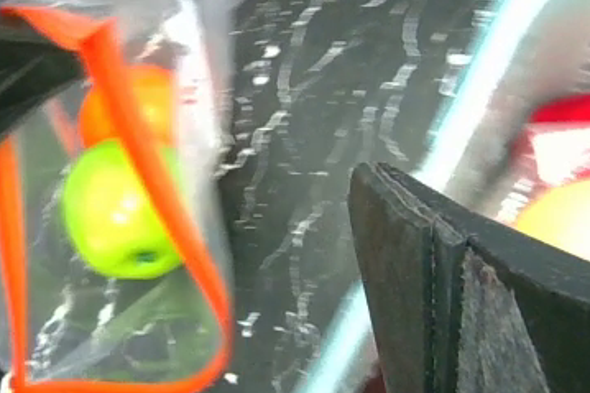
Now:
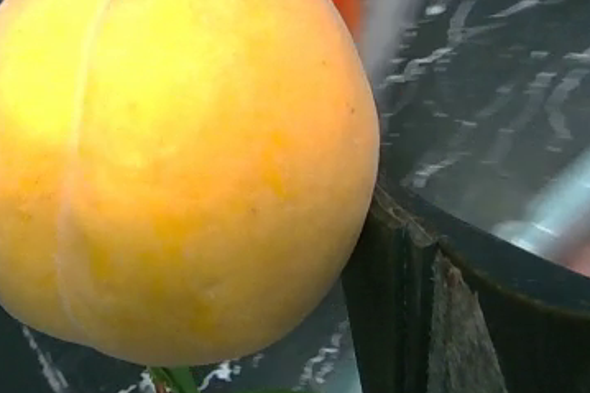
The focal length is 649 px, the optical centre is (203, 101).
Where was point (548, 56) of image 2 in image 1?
[366, 92]
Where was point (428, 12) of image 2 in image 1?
[255, 83]
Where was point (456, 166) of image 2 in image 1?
[323, 216]
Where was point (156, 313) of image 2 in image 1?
out of view
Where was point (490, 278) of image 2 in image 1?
on the gripper
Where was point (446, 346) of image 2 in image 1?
on the gripper
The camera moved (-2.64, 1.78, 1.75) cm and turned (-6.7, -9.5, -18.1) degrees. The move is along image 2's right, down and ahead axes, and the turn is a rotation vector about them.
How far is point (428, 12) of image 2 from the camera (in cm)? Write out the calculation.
Match in image 1: (255, 83)
Lens distortion: small
Corrected for the turn = (255, 83) rotated by (6.7, 9.5, 18.1) degrees = (380, 41)
Shift in x = 380 - 428 = -48 px
Pixels from centre = 380 - 203 = 177 px
Depth = (focal length × move right - pixels from centre × move ahead) / shift = (649 × (-2.64) - 177 × 1.75) / (-48) = (-1713.36 - 309.75) / (-48) = -2023.11 / (-48) = 42.1 cm
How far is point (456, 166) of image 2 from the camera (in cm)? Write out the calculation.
Match in image 1: (323, 216)
Lens distortion: small
Corrected for the turn = (323, 216) rotated by (6.7, 9.5, 18.1) degrees = (402, 192)
Shift in x = 402 - 456 = -54 px
Pixels from centre = 402 - 203 = 199 px
Depth = (focal length × move right - pixels from centre × move ahead) / shift = (649 × (-2.64) - 199 × 1.75) / (-54) = (-1713.36 - 348.25) / (-54) = -2061.61 / (-54) = 38.2 cm
